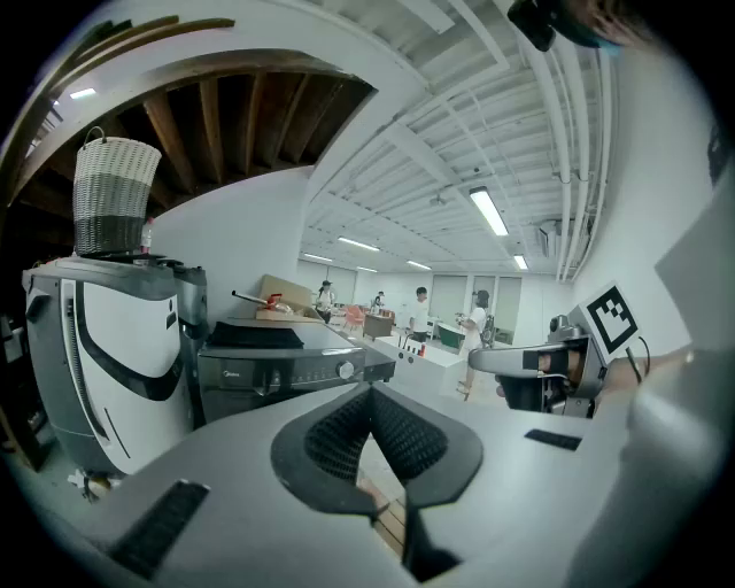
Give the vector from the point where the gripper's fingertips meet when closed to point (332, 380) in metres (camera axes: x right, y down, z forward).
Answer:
(-0.140, 0.264, 0.500)

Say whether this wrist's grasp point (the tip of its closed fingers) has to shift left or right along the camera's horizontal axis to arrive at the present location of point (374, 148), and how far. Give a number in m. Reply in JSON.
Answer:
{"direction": "right", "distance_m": 0.071}

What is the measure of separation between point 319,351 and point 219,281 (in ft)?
4.981

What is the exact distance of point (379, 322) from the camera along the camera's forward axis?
500.7 centimetres

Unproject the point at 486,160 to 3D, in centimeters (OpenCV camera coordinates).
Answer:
(104.1, -119.8, 111.0)

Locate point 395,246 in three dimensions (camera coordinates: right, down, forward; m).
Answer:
(0.801, -1.439, 4.824)

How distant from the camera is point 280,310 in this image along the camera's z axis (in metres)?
1.272

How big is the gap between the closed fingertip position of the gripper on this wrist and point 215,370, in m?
0.554

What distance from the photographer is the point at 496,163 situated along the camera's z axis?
1.268 m

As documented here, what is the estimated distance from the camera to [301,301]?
6.035ft

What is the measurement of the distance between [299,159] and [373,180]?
104.8 centimetres

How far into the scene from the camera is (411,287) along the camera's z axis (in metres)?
5.886

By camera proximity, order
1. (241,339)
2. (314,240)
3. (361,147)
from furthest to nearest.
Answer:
(314,240), (361,147), (241,339)

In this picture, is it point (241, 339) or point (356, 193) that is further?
point (356, 193)

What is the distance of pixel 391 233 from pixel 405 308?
274.1 cm

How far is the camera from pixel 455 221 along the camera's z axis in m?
2.850

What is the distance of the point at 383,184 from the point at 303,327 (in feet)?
7.415

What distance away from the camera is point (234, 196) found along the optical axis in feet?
4.439

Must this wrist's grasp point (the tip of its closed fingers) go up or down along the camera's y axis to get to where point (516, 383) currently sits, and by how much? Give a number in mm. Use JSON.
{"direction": "down", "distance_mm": 42}

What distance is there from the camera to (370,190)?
7.886 ft

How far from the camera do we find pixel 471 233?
314.1cm

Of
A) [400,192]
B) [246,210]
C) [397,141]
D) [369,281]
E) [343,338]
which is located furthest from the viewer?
[369,281]

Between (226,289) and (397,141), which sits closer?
(397,141)

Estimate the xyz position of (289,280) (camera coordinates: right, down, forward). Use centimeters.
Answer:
(-93.1, -18.9, 197.7)

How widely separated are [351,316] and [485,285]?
449.9cm

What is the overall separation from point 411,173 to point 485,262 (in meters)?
3.863

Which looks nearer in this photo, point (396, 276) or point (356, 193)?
point (356, 193)
